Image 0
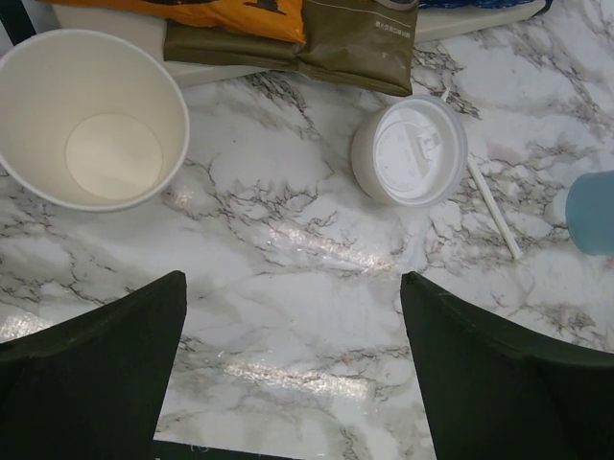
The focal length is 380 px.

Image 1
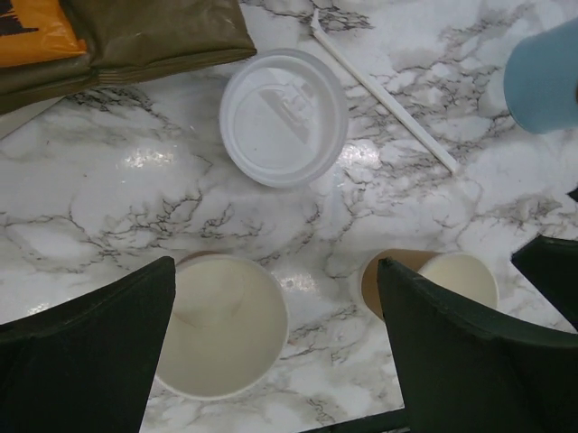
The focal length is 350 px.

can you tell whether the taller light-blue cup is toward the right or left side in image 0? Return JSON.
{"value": "right"}

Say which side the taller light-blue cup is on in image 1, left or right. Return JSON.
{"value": "right"}

